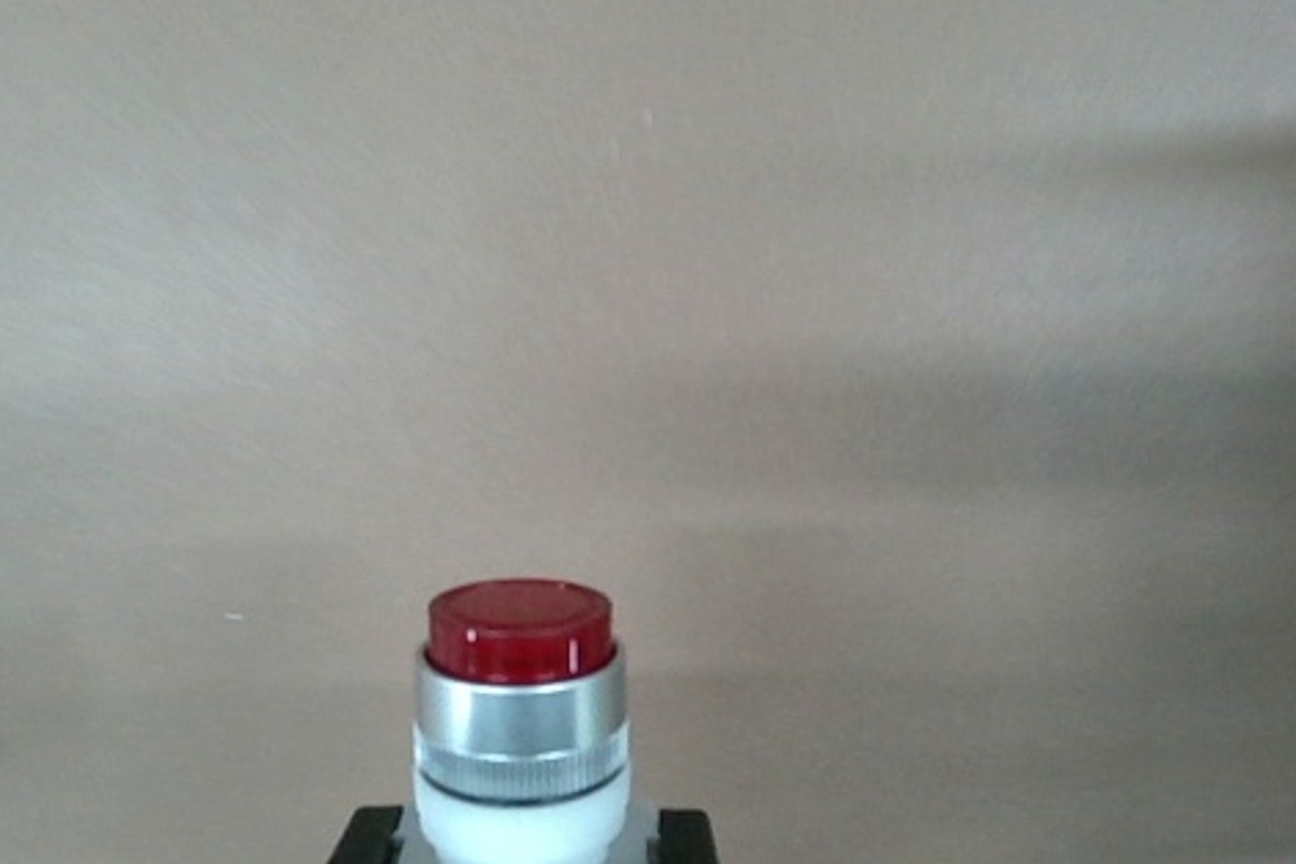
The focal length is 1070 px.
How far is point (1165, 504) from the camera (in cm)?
24.6
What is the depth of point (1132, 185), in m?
0.236
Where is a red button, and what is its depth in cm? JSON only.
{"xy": [496, 631], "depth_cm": 13.1}
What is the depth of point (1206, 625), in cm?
25.0
